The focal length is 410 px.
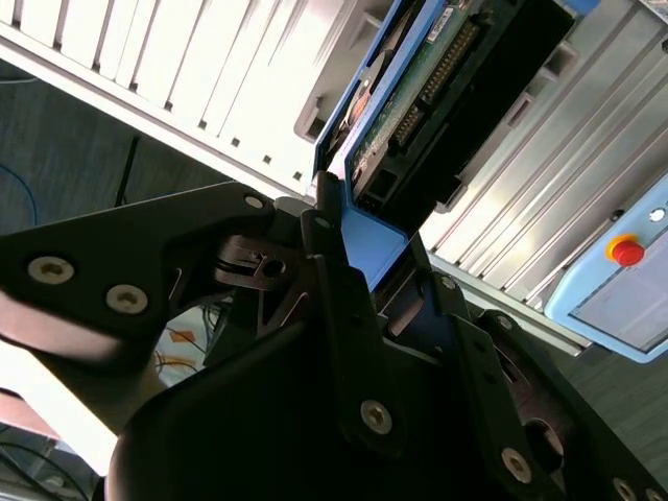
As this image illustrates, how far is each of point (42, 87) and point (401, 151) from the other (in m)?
1.476

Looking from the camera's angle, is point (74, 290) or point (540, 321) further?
point (540, 321)

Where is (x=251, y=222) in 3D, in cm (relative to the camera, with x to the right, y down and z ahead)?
(-2.1, -0.6, 10.5)

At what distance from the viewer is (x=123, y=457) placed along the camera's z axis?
0.053m

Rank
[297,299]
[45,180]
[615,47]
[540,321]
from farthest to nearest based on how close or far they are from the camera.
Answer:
[45,180]
[540,321]
[615,47]
[297,299]

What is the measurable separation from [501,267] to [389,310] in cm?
45.8

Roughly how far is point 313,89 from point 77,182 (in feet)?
4.124

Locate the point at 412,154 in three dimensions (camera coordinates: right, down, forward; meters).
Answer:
(0.026, -0.030, 0.132)

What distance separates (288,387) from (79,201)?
1.598m

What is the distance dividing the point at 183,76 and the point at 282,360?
1.424 ft

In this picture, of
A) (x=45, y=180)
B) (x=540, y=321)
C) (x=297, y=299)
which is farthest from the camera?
(x=45, y=180)

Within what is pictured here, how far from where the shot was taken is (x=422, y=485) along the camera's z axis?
6.6 centimetres

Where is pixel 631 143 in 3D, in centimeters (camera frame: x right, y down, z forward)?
(33.6, -11.8, 45.9)

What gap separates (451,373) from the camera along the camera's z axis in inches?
3.61

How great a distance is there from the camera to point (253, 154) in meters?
0.473

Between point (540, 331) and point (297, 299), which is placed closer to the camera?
point (297, 299)

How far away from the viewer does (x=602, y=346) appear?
602mm

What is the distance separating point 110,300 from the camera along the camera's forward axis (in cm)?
6.7

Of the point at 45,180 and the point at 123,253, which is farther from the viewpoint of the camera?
the point at 45,180

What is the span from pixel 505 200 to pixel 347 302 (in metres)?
0.462

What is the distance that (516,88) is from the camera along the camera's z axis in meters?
0.118

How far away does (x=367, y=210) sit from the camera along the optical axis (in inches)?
5.51

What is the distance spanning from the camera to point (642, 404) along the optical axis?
6.434ft
